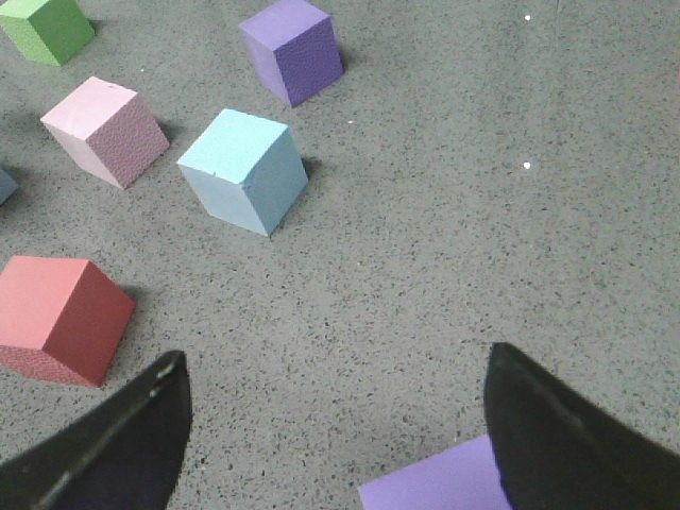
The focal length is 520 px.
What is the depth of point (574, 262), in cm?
33.3
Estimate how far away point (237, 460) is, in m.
0.30
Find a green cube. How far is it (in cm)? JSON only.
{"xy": [48, 31], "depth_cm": 56.7}
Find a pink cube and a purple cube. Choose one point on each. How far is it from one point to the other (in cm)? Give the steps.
Pink cube: at (104, 126), depth ≈ 41.3 cm
Purple cube: at (289, 37), depth ≈ 43.0 cm
Offset in the image plane ≈ 16.2 cm
Depth offset = 43.0 - 41.3 = 1.7 cm
Straight-line distance = sqrt(offset in the image plane^2 + depth offset^2) = sqrt(16.2^2 + 1.7^2) = 16.3 cm
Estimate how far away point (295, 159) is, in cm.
39.0
